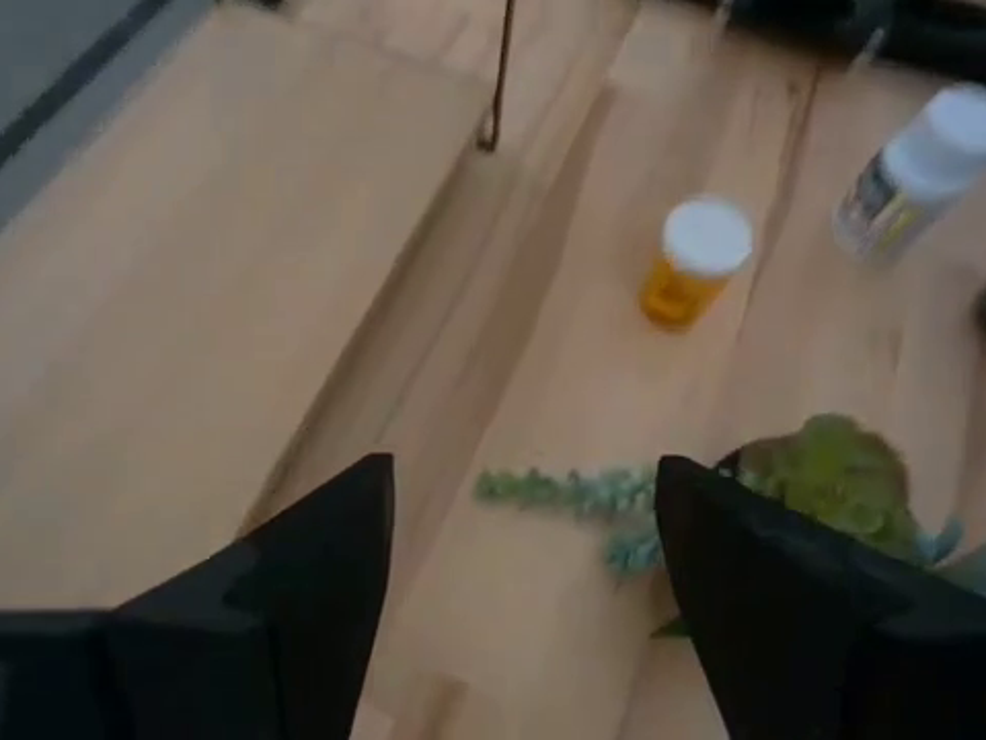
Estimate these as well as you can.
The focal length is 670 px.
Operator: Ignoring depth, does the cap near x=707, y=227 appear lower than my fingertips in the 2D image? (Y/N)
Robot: N
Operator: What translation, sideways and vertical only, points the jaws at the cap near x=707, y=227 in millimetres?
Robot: right 108 mm, then up 11 mm
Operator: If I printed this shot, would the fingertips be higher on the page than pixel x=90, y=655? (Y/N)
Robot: Y
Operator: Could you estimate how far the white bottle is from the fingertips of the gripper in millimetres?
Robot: ~360 mm
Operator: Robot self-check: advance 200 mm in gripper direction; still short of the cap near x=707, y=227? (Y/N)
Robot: Y
